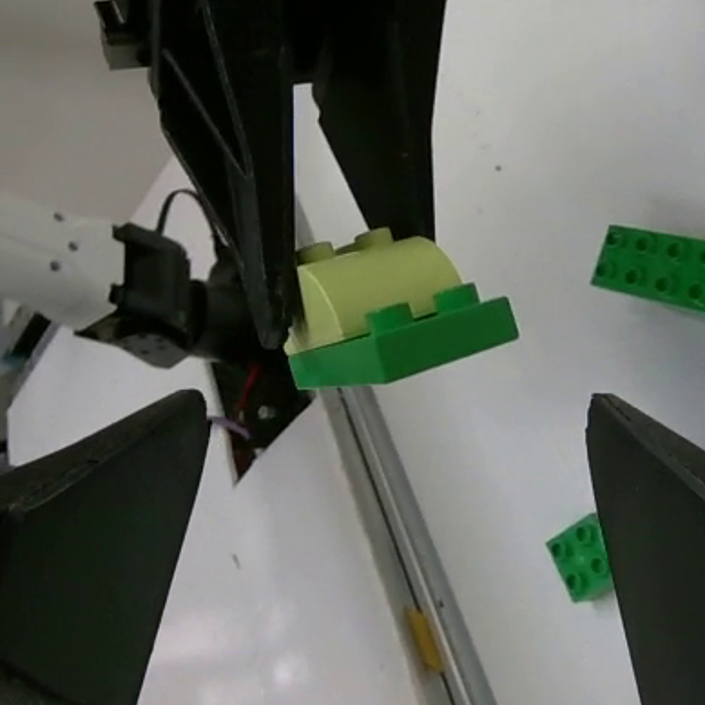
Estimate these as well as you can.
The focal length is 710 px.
What is the forward (approach-axis) distance from the jaw tips to the cream rounded studded plastic brick near [379, 270]? 0.03 m
How far does the TCP still need to travel forward to reach the level of the small green plastic brick near [678, 270]? 0.14 m
How far is the small green plastic brick near [678, 270] displaced sideways from the gripper fingers? right: 0.12 m
